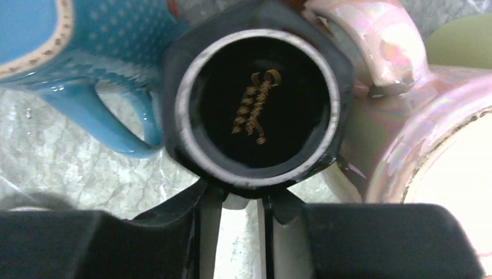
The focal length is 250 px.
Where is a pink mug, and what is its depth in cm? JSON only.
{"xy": [415, 149], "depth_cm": 7.8}
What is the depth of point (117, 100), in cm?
17.6
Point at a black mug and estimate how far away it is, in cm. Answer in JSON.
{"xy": [259, 74], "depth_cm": 7.8}
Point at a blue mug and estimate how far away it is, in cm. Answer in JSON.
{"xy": [82, 46], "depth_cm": 7.5}
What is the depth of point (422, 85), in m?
0.086
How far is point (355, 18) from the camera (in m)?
0.088
